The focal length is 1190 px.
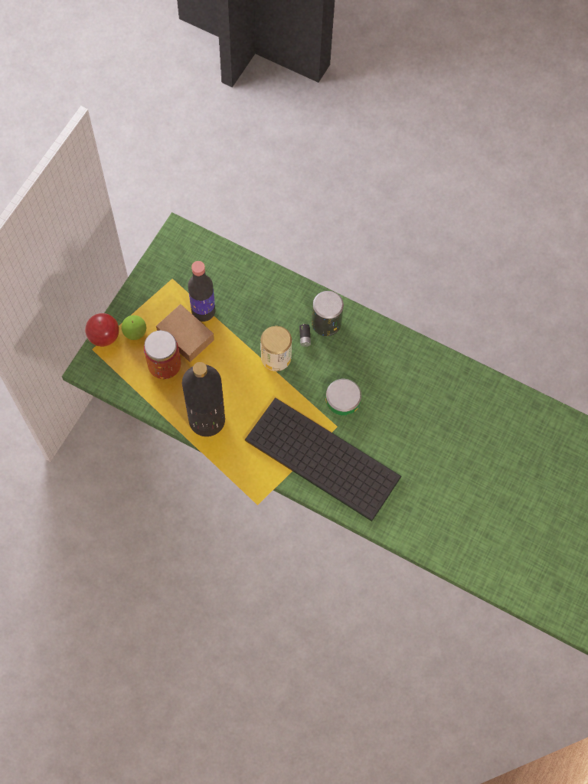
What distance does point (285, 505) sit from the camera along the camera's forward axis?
12.244 ft

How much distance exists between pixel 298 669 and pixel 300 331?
115.8cm

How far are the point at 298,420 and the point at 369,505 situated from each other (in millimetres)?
267

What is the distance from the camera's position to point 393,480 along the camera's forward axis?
2.781m

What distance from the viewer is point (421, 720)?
11.458ft

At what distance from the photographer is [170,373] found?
2.856 metres

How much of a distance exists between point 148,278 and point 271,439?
1.756ft

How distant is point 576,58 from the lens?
4.402 meters

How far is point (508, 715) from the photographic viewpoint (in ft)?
11.490

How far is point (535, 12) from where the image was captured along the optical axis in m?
4.478

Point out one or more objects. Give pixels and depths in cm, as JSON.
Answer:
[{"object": "bottle", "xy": [204, 400], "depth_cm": 261.6}]

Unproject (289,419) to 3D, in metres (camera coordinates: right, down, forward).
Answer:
(-0.010, 0.065, 2.834)

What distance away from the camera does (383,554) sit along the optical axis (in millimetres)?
3678

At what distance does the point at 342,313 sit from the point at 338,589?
43.20 inches

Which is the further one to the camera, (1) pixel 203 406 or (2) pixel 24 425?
(2) pixel 24 425

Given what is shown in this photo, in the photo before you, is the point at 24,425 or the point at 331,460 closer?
the point at 331,460

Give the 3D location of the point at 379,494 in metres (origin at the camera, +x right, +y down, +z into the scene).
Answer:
(0.199, 0.240, 2.767)

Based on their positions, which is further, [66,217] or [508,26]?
[508,26]
